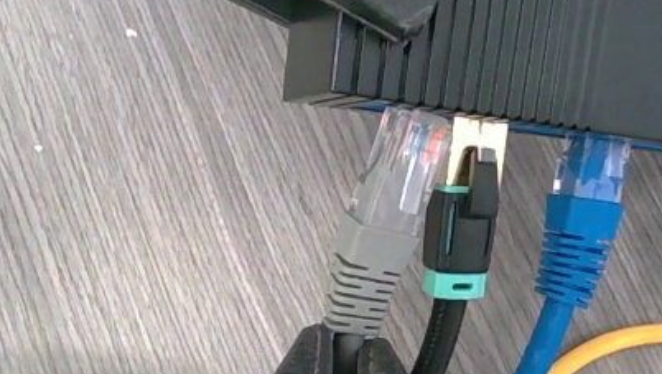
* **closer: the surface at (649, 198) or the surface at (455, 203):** the surface at (455, 203)
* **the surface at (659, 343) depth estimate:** 199 millimetres
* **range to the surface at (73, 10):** 234 millimetres
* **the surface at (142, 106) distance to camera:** 224 millimetres
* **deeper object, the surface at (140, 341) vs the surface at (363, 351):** the surface at (140, 341)
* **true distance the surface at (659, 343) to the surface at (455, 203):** 114 millimetres
